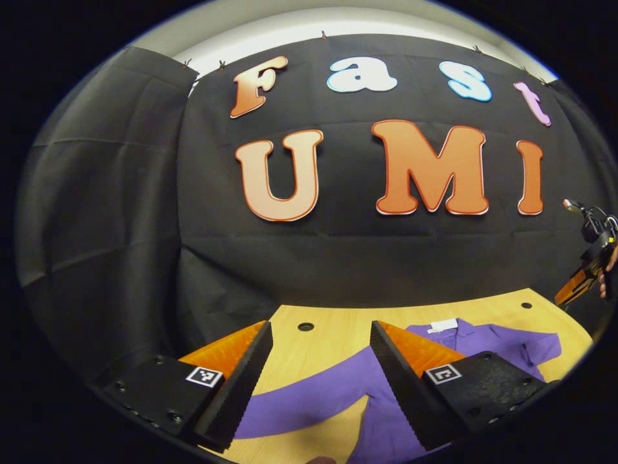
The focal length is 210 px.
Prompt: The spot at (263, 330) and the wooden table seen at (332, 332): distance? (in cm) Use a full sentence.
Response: The vector from the spot at (263, 330) to the wooden table seen at (332, 332) has a length of 59.6 cm.

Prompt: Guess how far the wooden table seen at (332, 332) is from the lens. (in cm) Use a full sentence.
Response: The range from the camera to the wooden table seen at (332, 332) is 62.9 cm.

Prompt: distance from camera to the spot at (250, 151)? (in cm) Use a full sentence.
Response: The z-distance from the camera to the spot at (250, 151) is 71.1 cm.

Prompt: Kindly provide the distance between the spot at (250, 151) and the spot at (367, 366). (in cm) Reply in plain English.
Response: Straight-line distance, the spot at (250, 151) to the spot at (367, 366): 88.5 cm.

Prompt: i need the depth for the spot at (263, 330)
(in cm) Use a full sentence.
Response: The camera depth at the spot at (263, 330) is 13.1 cm.

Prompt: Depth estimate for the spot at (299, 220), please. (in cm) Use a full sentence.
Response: The spot at (299, 220) lies at roughly 71.1 cm from the camera.

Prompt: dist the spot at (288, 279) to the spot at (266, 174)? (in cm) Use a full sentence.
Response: distance from the spot at (288, 279) to the spot at (266, 174) is roughly 46.0 cm

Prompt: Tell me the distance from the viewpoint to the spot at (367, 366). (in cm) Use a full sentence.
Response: The range from the camera to the spot at (367, 366) is 41.2 cm.

